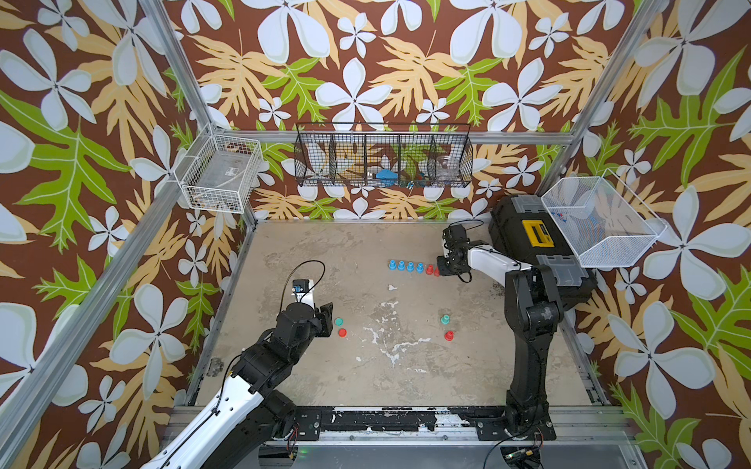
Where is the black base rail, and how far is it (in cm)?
(483, 423), 75.7 cm
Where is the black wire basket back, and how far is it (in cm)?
(339, 155), 100.2 cm
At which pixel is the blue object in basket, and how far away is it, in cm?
(386, 176), 96.4 cm
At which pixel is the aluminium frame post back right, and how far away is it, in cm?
(583, 127), 91.1 cm
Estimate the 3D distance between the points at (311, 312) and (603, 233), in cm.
85.0
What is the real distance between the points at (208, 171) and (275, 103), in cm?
29.3
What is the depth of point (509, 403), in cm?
70.6
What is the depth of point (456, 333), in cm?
92.0
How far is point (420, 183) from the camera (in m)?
0.96
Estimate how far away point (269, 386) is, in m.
0.52
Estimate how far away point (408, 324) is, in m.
0.94
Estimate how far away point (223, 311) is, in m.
1.01
